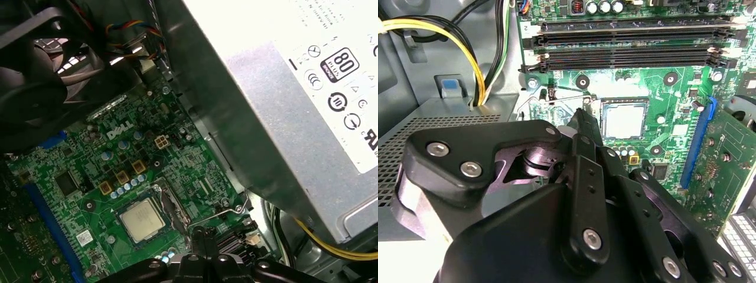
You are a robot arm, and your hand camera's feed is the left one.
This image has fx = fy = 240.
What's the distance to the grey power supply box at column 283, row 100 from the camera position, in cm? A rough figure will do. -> The depth is 8cm.
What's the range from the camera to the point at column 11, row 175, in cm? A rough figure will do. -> Roughly 20cm.
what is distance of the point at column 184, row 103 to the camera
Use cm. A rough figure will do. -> It's 23cm away.
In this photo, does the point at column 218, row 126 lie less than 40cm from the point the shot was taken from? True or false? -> True.
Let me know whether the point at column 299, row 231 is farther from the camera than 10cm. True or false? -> True.
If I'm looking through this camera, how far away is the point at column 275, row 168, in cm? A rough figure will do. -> Maybe 10cm.
